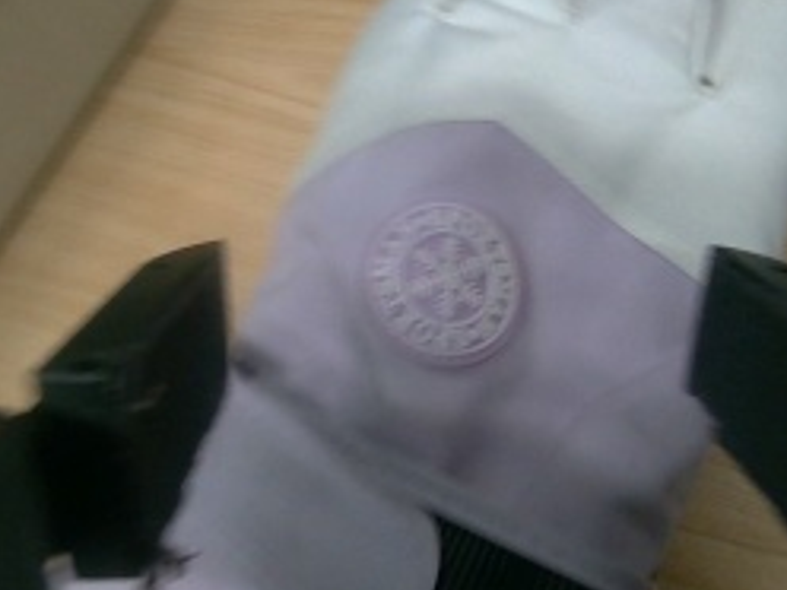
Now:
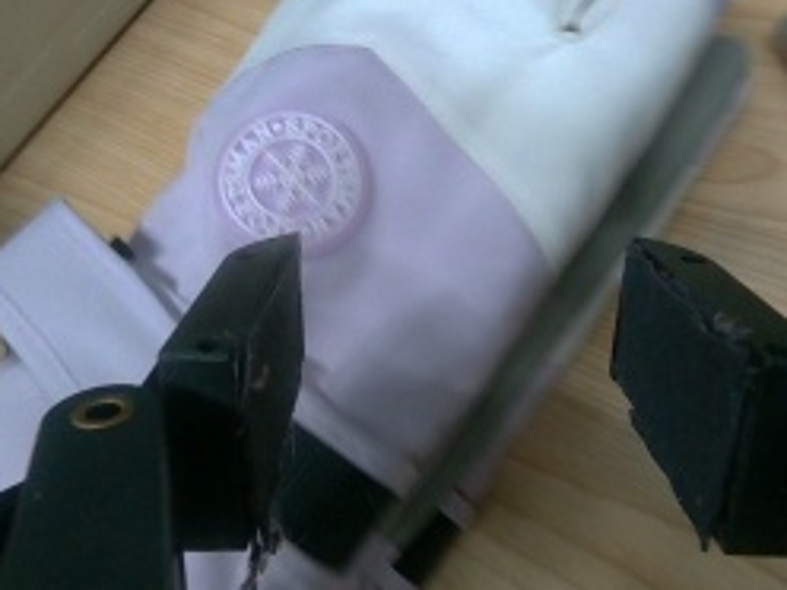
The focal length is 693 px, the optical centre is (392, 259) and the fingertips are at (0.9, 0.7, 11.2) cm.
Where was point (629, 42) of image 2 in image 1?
[770, 93]
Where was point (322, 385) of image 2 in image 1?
[527, 504]
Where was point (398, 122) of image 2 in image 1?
[541, 198]
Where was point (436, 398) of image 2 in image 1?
[668, 506]
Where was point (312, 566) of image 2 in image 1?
out of view
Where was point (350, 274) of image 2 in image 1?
[522, 372]
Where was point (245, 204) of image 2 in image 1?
[404, 315]
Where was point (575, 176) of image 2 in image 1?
[753, 242]
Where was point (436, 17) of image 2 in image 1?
[558, 81]
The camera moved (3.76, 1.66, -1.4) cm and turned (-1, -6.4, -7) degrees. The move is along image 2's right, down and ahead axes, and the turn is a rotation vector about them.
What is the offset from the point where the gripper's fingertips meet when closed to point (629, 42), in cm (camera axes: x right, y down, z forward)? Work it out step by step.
In image 1: (770, 93)
Lens distortion: small
With the camera's turn undone = (770, 93) rotated by (1, 6.4, 7) degrees = (899, 123)
Shift in x = 899 - 629 = 270 px
Pixels from centre = 899 - 392 = 507 px
Depth = (focal length * move right - pixels from centre * move ahead) / shift = (693 * 3.76 - 507 * (-1.4)) / 270 = (2605.68 - (-709.8)) / 270 = 3315.48 / 270 = 12.3 cm
Right of the camera = (x - centre x) * depth / focal length = (629 - 392) * 12.3 / 693 = 4.2 cm
Down from the camera = (y - centre y) * depth / focal length = (42 - 259) * 12.3 / 693 = -3.9 cm
Offset = (right, down, depth) - fingertips = (4.2, -3.9, 12.3) - (0.9, 0.7, 11.2) = (3.3, -4.6, 1.1) cm
Would the fingertips close on that exact spot? no
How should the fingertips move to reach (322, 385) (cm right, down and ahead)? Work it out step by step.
In image 1: (527, 504)
Lens distortion: small
With the camera's turn undone = (527, 504) rotated by (1, 6.4, 7) degrees = (577, 516)
Shift in x = 577 - 322 = 255 px
Pixels from centre = 577 - 392 = 185 px
Depth = (focal length * move right - pixels from centre * move ahead) / shift = (693 * 3.76 - 185 * (-1.4)) / 255 = (2605.68 - (-259)) / 255 = 2864.68 / 255 = 11.2 cm
Right of the camera = (x - centre x) * depth / focal length = (322 - 392) * 11.2 / 693 = -1.1 cm
Down from the camera = (y - centre y) * depth / focal length = (385 - 259) * 11.2 / 693 = 2.0 cm
Offset = (right, down, depth) - fingertips = (-1.1, 2.0, 11.2) - (0.9, 0.7, 11.2) = (-2.0, 1.3, 0.0) cm
Would the fingertips close on that exact spot? maybe
